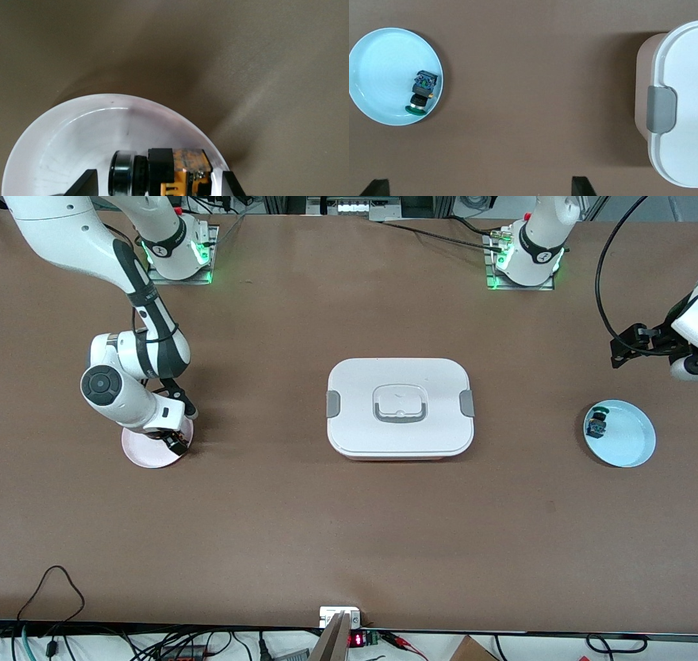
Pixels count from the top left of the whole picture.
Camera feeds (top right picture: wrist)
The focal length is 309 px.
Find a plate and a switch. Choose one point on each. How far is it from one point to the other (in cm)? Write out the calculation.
Plate: pixel (376, 71), depth ≈ 58.6 cm
Switch: pixel (423, 91), depth ≈ 55.6 cm
Difference in the image plane ≈ 10.4 cm
Depth difference = 58.6 - 55.6 = 3.0 cm
Total distance = sqrt(difference in the image plane^2 + depth difference^2) = sqrt(10.4^2 + 3.0^2) = 10.8 cm
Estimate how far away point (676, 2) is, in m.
0.54
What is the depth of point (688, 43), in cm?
40.1
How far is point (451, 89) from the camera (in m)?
0.59
